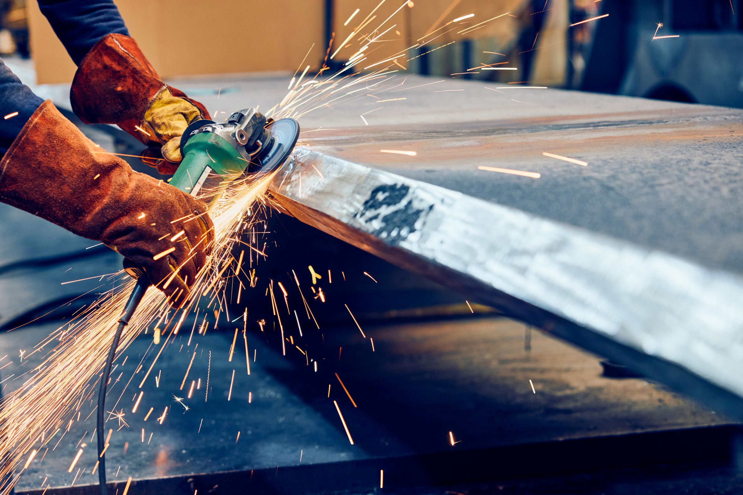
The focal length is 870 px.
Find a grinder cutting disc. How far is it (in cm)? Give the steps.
Location: (275, 147)
Opposite edges: (256, 176), (295, 120)
Span in pixels = √((295 − 256)² + (176 − 120)²) = 68 px
True span ≈ 10.5 cm
Distance from the camera = focal length × true span / span in pixels = 870 × 10.5 / 68 = 134.3 cm
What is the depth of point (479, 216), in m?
0.908
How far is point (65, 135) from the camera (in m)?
1.149
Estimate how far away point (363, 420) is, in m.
1.827
